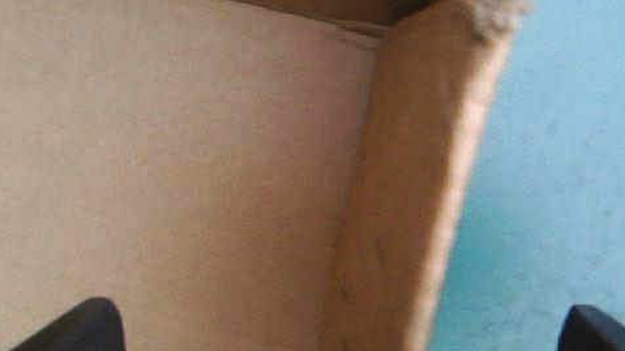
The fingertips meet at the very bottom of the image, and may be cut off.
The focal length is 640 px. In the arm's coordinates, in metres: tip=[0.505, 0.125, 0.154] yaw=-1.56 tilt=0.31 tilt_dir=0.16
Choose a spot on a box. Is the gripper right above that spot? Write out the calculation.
Box: pixel (202, 108)
Going straight down, the gripper lands at: (347, 289)
Offset right in the image ≈ -0.041 m
Offset up in the image ≈ 0.047 m
Image right, in the arm's axes = (cos(yaw), sin(yaw)) = (cos(-1.56), sin(-1.56)) = (0.011, -1.000)
Image up, in the arm's axes = (-sin(yaw), cos(yaw)) = (1.000, 0.011)
Move = offset right * image right + offset up * image up = -0.041 * (0.011, -1.000) + 0.047 * (1.000, 0.011) = (0.047, 0.042) m
New position = tip + move = (0.505, 0.125) + (0.047, 0.042) = (0.552, 0.167) m
Distance to move = sqrt(0.047^2 + 0.042^2) = 0.063 m
Lined up (within 0.02 m)? 0.063 >= 0.02, so no
